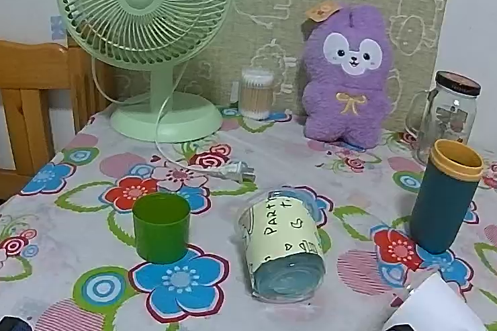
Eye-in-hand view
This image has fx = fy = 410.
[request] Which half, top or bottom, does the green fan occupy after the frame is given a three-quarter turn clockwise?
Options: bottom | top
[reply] bottom
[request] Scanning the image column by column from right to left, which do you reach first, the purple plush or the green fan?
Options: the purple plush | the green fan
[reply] the purple plush
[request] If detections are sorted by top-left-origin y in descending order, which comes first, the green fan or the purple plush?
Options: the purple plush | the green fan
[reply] the purple plush
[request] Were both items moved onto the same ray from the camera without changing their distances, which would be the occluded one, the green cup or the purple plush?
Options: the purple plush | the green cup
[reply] the purple plush
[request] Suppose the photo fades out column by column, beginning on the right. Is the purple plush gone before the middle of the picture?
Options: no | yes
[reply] yes
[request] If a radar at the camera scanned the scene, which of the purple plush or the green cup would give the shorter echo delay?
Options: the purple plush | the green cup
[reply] the green cup
